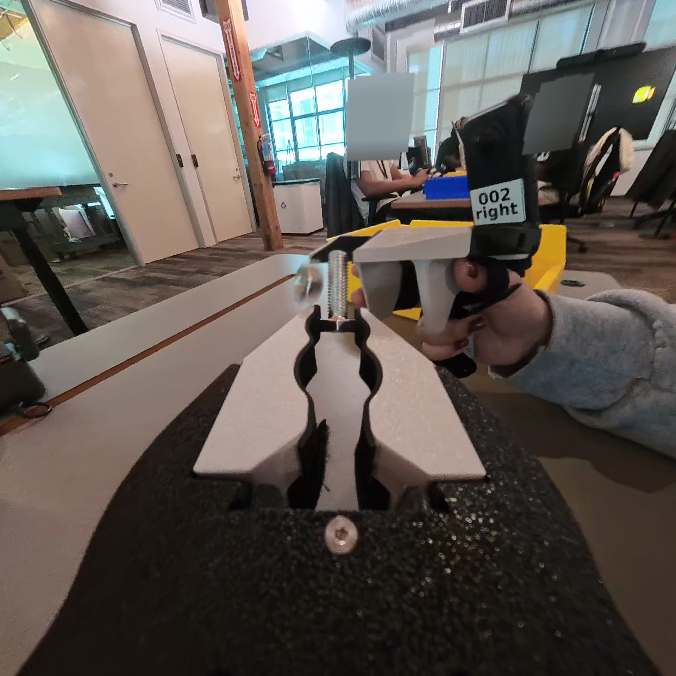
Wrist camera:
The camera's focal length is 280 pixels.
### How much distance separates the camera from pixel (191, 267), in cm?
about 336.9 cm

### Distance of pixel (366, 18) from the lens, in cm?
about 414.2 cm

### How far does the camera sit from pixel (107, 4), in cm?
about 285.5 cm

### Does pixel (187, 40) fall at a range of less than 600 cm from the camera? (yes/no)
yes

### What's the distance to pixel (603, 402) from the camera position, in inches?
about 8.4 in

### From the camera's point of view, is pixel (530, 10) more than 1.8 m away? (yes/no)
yes

